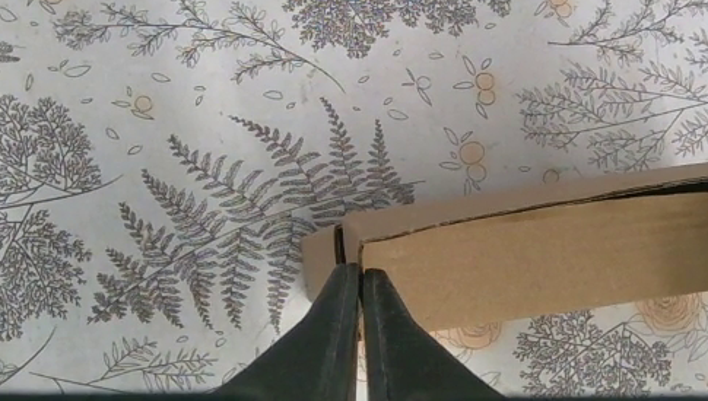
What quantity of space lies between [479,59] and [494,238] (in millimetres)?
168

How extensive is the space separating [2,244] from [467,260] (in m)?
0.21

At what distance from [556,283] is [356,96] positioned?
0.16m

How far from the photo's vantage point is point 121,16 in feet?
0.95

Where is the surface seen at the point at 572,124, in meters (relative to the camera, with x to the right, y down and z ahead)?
(0.112, -0.039, 0.317)

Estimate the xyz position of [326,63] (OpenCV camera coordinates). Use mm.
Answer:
(-13, -65, 301)

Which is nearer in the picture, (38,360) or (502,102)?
(38,360)

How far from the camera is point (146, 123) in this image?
28.7cm

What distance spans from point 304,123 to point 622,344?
0.640ft

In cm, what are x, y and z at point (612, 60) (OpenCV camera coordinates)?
(13.5, -7.3, 32.2)

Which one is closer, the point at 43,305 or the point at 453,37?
the point at 43,305

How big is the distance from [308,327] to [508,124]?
0.762ft

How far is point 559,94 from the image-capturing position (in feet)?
1.04

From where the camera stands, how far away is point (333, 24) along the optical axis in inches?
11.90

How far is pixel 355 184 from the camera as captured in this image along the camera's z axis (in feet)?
0.98

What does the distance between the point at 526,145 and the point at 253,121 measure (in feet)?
0.44

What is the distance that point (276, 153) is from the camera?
295 mm

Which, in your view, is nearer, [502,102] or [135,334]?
[135,334]

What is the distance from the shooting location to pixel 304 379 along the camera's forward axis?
0.08 m

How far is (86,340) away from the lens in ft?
0.91

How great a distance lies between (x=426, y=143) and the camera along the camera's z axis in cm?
30.5
